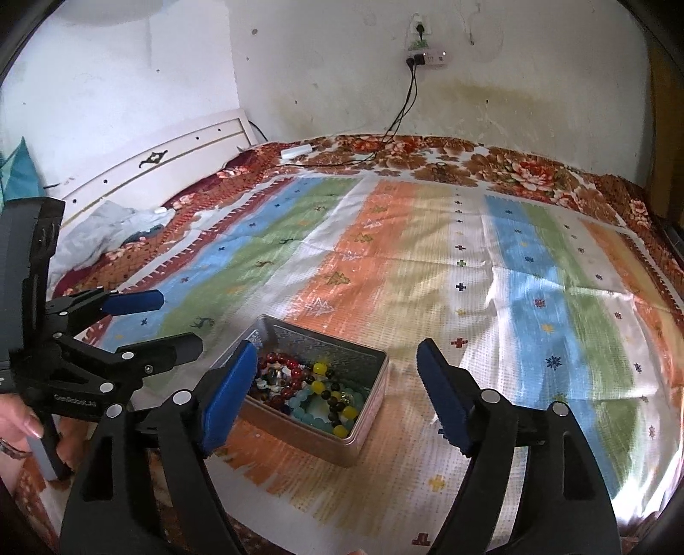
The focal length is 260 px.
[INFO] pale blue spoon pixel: Not visible
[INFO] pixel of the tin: [338, 348]
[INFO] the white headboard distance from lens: 84.6 cm
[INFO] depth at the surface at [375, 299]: 36.6 cm
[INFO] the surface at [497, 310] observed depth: 31.9 cm
